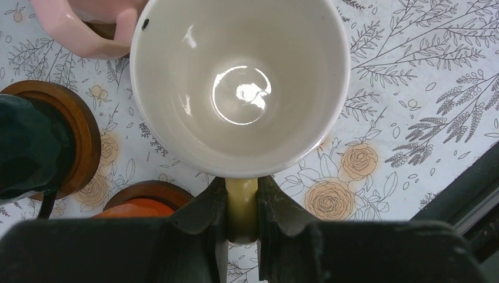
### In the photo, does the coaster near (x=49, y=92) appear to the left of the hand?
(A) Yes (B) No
(A)

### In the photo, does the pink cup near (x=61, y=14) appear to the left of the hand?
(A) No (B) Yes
(B)

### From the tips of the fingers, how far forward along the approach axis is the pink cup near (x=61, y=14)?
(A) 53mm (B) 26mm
(B)

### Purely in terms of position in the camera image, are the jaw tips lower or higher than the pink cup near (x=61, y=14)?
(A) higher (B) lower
(B)

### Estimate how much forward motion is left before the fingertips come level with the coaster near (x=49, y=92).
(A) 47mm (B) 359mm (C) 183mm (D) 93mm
(D)

